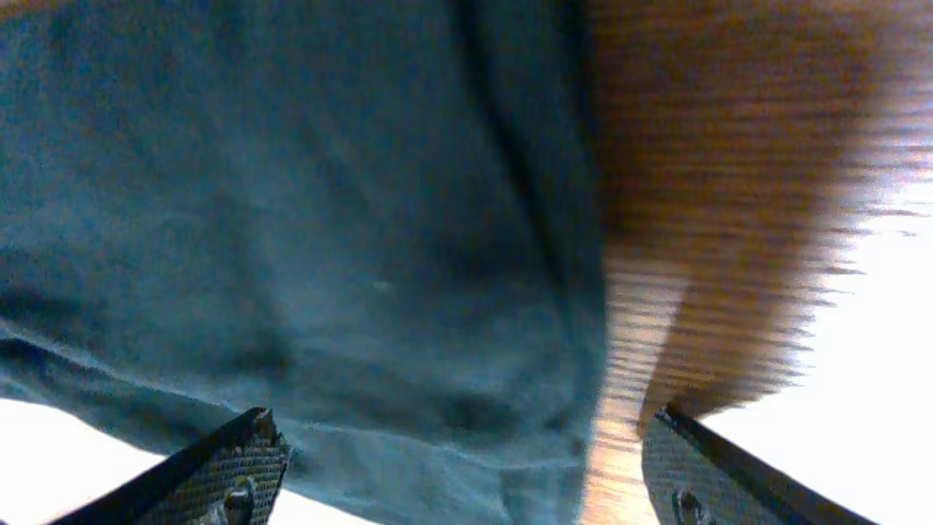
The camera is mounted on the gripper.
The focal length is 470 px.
The lateral correction needed for the black fabric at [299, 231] is to the left.
Along the tool axis, the black fabric sits beyond the tool tip by 2.3 centimeters.
The up/down move of the end effector in its own frame that lines it up with the black fabric is 3.5 centimeters up.
